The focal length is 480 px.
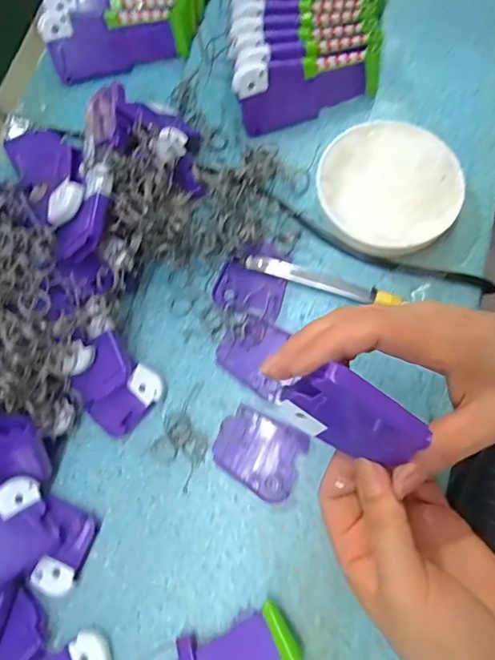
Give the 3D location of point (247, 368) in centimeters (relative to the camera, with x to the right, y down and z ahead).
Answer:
(0.0, 2.8, 35.1)

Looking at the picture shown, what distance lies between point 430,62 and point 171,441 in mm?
388

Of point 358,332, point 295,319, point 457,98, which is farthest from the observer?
point 457,98

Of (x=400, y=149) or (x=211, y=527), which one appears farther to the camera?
(x=400, y=149)

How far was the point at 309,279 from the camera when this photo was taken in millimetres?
362

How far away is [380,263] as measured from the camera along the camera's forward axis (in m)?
0.365

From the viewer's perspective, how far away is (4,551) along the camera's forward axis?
30.1cm

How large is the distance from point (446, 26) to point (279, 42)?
0.171m

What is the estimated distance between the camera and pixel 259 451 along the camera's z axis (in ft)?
1.098

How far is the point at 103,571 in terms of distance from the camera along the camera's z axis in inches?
12.61

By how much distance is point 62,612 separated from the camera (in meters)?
0.317

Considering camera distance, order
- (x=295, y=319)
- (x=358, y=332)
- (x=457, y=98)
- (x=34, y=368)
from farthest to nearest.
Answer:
(x=457, y=98) > (x=295, y=319) > (x=34, y=368) > (x=358, y=332)

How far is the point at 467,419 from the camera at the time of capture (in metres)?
0.225

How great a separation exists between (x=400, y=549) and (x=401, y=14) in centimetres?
43.7

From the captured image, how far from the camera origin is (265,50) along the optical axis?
0.368 m

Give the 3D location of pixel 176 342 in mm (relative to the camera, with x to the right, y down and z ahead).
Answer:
(-53, 9, 363)

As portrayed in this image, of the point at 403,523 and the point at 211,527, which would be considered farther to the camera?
the point at 211,527

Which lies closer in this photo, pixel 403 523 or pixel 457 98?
pixel 403 523

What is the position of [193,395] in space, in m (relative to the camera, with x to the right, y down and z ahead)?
(-0.039, 0.048, 0.350)

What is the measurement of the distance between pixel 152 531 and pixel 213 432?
0.078 metres

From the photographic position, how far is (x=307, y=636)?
1.006ft

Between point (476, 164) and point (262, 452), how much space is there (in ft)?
0.925

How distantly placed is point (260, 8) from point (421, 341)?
1.026ft
